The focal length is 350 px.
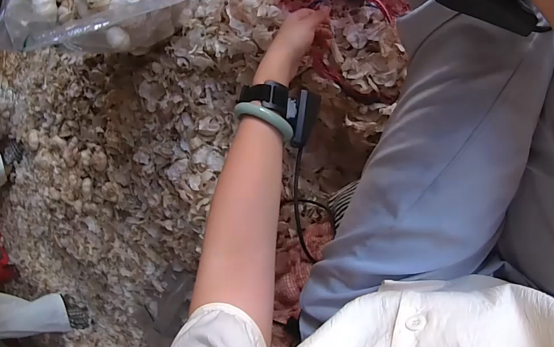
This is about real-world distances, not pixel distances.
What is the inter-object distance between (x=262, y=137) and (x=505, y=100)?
25.0cm

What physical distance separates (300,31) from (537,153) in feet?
1.017

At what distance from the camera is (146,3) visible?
389 mm

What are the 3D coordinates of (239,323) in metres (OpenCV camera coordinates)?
(-0.031, 0.123, 0.267)

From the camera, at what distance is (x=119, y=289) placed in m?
1.015

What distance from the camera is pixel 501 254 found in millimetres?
303

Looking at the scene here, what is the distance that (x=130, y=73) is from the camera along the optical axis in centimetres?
78.0

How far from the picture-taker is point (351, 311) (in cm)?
22.6

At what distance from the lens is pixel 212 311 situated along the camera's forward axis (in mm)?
273

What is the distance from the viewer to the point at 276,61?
1.323ft

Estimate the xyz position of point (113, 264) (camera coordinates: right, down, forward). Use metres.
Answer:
(-0.514, 0.300, 0.999)

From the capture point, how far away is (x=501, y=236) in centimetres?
30.5

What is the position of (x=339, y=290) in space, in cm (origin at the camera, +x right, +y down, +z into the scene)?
(6.1, 12.0, 33.7)

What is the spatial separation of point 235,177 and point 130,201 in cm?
68.6

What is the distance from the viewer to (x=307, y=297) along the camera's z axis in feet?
1.230
